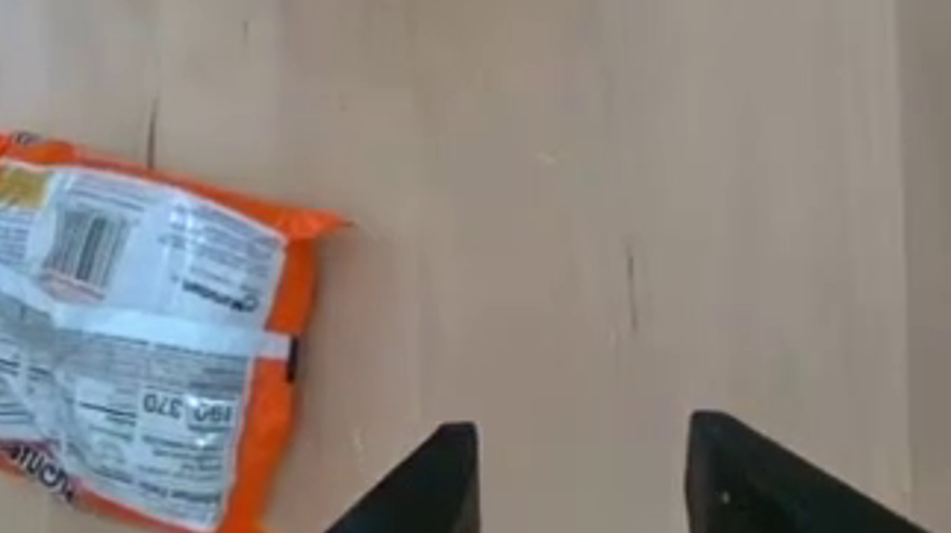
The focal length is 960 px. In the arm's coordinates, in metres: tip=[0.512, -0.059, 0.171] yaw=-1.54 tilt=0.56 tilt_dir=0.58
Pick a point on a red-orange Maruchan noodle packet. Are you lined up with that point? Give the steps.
Red-orange Maruchan noodle packet: pixel (139, 272)
Going straight down, the gripper lands at: (705, 447)
Offset right in the picture ≈ -0.156 m
Offset up in the picture ≈ 0.050 m
Picture right, in the arm's axes = (cos(yaw), sin(yaw)) = (cos(-1.54), sin(-1.54)) = (0.031, -1.000)
Picture up, in the arm's axes = (-sin(yaw), cos(yaw)) = (1.000, 0.031)
Move = offset right × picture right + offset up × picture up = -0.156 × (0.031, -1.000) + 0.050 × (1.000, 0.031) = (0.045, 0.158) m
Target = tip + move = (0.512, -0.059) + (0.045, 0.158) = (0.557, 0.099) m
Distance to move = √(0.045² + 0.158²) = 0.164 m
Lined up (within 0.02 m)? 0.164 ≥ 0.02, so no
